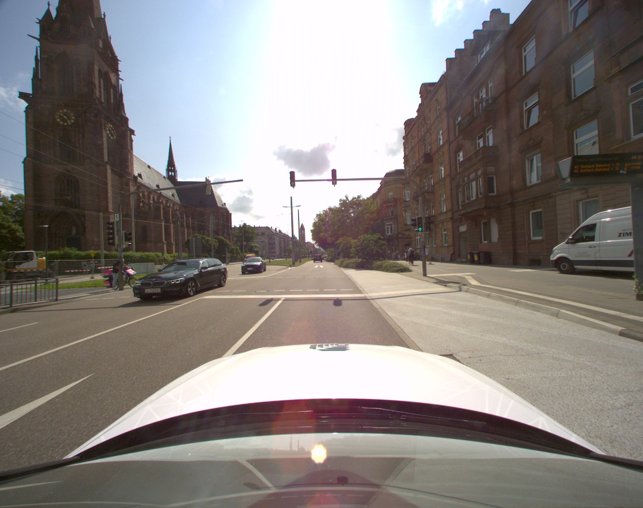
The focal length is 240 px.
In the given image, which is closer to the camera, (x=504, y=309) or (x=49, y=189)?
(x=504, y=309)

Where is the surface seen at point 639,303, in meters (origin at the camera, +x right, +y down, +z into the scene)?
(6.68, 1.08, 5.13)

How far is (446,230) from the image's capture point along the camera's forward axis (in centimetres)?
2716

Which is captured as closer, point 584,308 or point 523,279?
point 584,308

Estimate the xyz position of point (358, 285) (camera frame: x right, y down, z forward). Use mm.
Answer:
(1504, 1505, 11092)

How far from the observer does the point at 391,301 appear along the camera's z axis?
719 cm

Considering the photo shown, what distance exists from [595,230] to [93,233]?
215 ft

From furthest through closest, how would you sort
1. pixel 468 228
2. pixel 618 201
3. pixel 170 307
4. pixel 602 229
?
pixel 468 228 → pixel 618 201 → pixel 602 229 → pixel 170 307

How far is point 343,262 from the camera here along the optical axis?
29151 millimetres

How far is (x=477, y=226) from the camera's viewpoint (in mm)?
20310

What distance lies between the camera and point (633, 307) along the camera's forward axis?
4.84m

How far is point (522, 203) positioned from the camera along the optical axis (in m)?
15.9

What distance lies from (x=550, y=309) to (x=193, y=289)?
10638 mm

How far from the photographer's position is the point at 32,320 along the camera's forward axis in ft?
21.5

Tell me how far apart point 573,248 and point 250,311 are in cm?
1315

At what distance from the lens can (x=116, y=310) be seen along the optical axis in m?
7.26

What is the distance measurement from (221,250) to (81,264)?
1416 inches

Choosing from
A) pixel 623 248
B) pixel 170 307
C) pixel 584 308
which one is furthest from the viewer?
pixel 623 248

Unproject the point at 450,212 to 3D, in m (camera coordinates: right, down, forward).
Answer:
(12.99, -4.06, 25.03)

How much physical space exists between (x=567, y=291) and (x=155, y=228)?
7066cm

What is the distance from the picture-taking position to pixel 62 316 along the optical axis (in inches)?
275

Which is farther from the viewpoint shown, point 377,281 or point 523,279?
point 377,281

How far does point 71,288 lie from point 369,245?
73.6 feet
